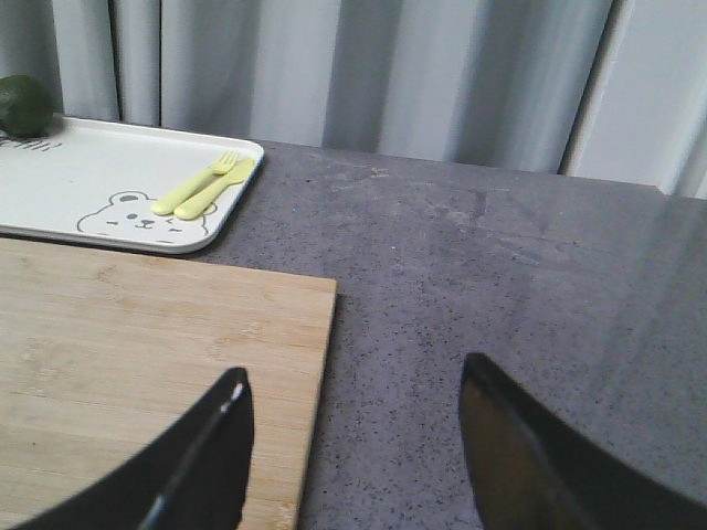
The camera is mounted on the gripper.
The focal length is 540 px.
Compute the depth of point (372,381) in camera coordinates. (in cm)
36
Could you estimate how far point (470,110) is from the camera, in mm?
733
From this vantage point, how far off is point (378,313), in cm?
43
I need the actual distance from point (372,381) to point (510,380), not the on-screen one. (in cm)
27
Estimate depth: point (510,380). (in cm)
10
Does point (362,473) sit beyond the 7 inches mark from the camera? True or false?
true
